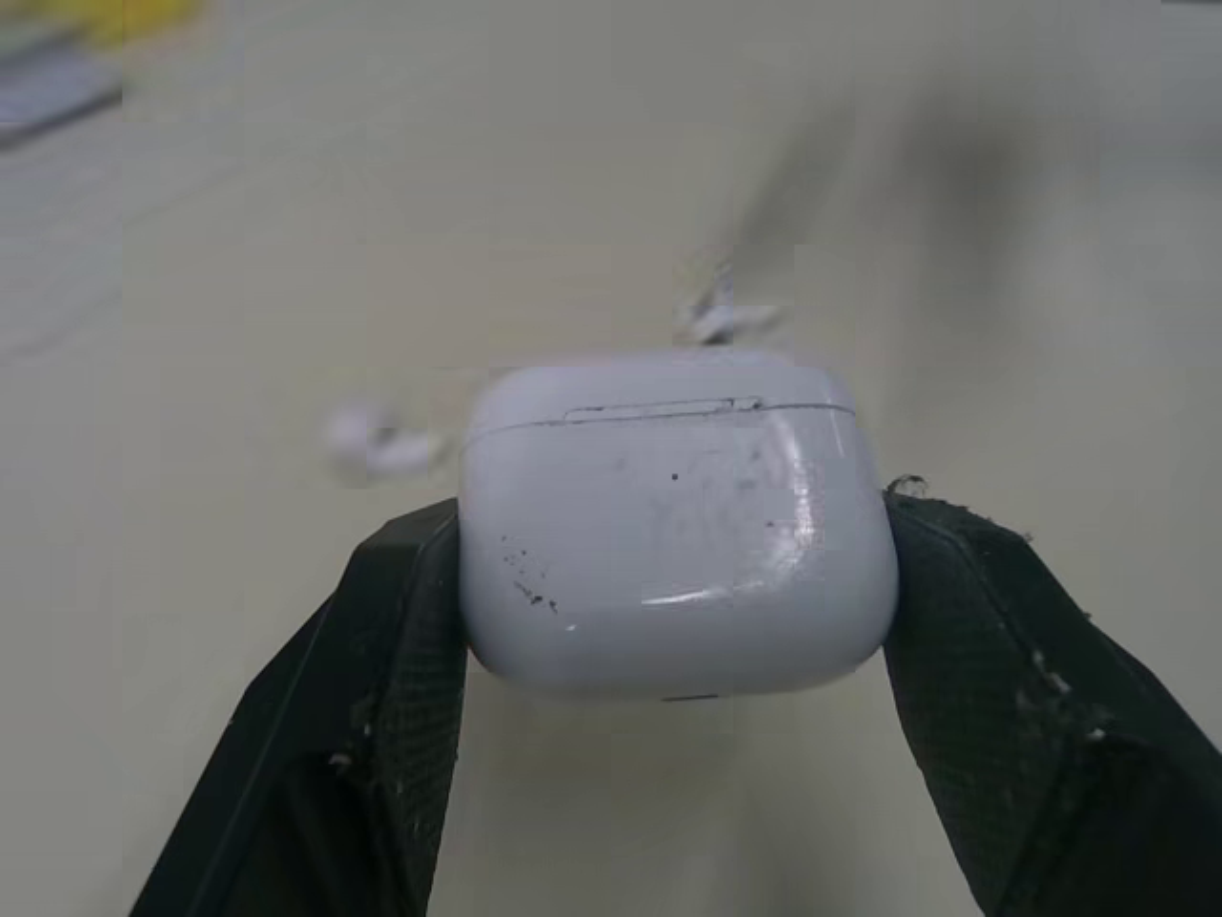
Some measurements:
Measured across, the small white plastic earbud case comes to 0.049 meters.
